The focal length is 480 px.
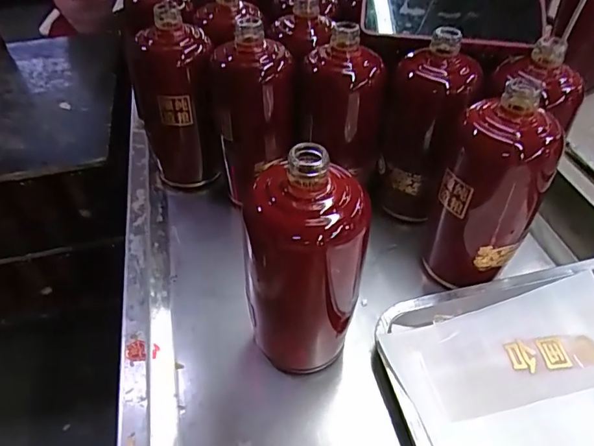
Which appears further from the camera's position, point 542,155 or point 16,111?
point 16,111

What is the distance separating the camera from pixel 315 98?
0.47 m

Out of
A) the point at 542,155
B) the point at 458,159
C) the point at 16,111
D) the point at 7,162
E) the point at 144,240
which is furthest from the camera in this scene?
the point at 16,111

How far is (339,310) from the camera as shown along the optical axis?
34.9 cm

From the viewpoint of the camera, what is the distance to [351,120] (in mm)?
486

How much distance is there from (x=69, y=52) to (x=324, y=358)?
1290 mm

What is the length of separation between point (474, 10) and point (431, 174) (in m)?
0.16

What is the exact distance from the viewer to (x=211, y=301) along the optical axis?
1.484ft

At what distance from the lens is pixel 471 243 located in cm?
41.7

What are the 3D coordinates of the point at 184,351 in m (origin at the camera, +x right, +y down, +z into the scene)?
(-0.097, 0.110, 0.413)

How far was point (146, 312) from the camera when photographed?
0.43 m

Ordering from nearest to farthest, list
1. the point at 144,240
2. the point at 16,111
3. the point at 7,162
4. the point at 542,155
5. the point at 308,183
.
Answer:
the point at 308,183, the point at 542,155, the point at 144,240, the point at 7,162, the point at 16,111

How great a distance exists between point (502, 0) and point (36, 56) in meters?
1.13

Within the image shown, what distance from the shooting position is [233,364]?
15.86 inches

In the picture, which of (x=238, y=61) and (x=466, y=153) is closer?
(x=466, y=153)

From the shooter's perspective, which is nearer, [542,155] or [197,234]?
[542,155]

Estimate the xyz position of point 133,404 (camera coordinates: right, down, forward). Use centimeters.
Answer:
(-12.6, 14.0, 36.9)

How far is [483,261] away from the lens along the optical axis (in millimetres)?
416

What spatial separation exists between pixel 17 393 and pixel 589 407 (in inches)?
50.25

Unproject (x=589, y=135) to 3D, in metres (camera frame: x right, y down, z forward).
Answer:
(0.365, -0.110, 0.600)

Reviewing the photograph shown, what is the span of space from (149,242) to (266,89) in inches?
7.68

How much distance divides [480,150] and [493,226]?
0.07 metres

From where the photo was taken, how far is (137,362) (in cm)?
39.6
